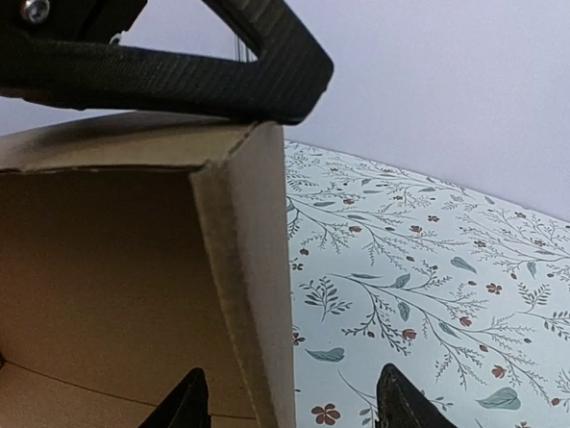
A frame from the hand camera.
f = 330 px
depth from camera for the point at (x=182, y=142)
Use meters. 0.056 m.
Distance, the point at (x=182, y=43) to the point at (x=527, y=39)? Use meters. 0.655 m.
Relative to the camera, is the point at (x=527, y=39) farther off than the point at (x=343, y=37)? No.
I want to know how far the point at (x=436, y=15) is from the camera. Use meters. 0.407 m.
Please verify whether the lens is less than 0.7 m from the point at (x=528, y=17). Yes.
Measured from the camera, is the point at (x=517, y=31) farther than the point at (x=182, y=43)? No.
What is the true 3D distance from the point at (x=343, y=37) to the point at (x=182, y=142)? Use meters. 0.596 m.
